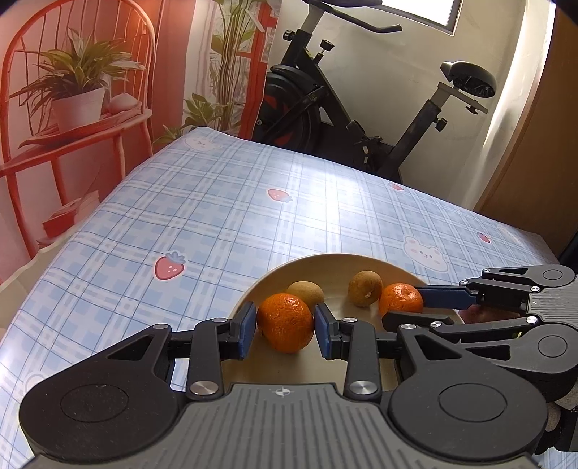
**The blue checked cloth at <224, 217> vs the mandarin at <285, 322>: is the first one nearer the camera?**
Nope.

